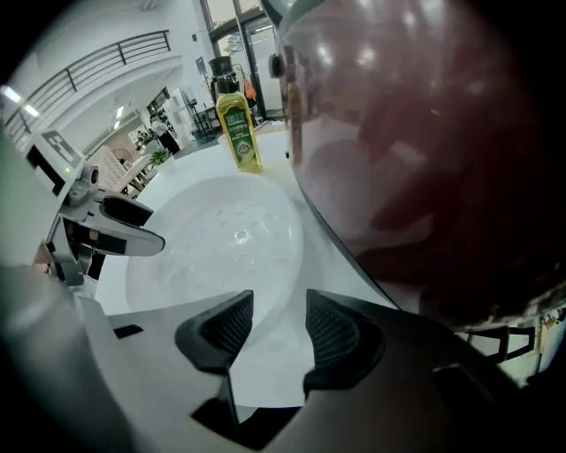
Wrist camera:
Q1. Can you tell how far the tray @ column 222, row 240 is from the camera?
A1. Roughly 17.7 cm.

Q2. Is pixel column 188, row 139 further back in the scene than pixel column 186, row 167? Reply YES or NO.
A2. YES.

Q3. What's the distance to pixel column 209, row 267 from the camera position?
A3. Roughly 15.6 cm.

